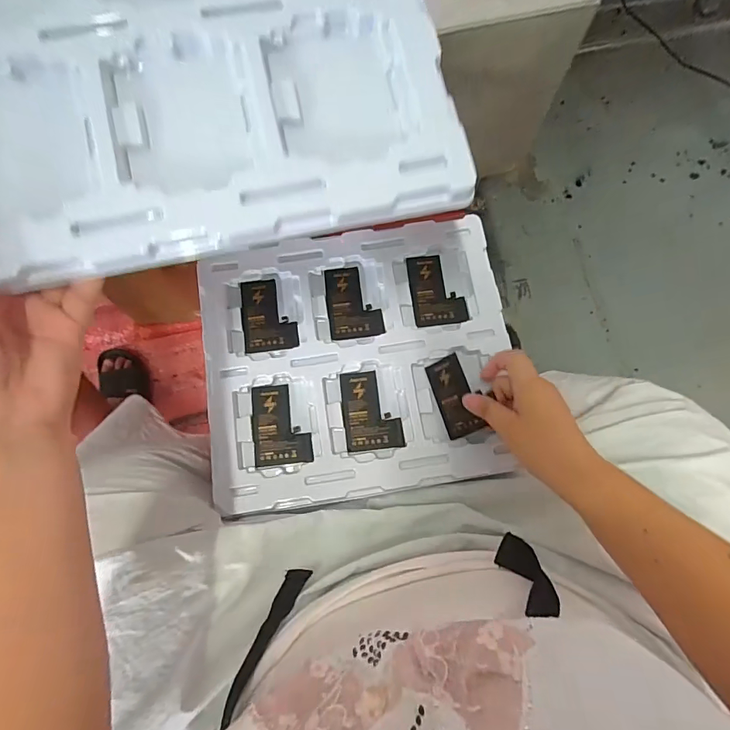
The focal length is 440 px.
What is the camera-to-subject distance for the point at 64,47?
10.00 inches

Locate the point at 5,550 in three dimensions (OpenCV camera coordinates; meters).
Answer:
(-0.171, 0.088, 0.209)

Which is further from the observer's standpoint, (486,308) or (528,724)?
(486,308)

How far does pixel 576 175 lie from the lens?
1132mm

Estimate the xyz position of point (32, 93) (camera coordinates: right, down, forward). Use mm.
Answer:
(-196, -160, 259)

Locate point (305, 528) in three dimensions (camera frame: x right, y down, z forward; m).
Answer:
(-0.053, 0.146, 0.396)

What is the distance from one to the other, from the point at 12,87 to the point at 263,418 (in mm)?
306

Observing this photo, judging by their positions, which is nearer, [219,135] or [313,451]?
[219,135]

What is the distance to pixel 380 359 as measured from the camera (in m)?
0.46

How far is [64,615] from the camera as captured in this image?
220 millimetres

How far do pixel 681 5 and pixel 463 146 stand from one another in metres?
1.57

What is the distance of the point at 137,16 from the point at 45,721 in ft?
1.22

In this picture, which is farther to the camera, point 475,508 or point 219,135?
point 475,508

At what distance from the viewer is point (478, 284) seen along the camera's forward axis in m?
0.48

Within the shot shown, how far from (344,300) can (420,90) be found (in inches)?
9.61

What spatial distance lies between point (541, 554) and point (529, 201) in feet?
3.15

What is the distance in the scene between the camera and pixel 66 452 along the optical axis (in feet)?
0.80

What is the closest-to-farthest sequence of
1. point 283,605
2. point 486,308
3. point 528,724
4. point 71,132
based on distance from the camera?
1. point 528,724
2. point 71,132
3. point 283,605
4. point 486,308

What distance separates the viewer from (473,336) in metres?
0.46

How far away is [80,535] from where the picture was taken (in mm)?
242

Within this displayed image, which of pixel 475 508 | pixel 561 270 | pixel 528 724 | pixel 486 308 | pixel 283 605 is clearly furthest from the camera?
pixel 561 270

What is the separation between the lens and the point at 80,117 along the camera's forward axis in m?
0.26

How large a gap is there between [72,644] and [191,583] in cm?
13.9
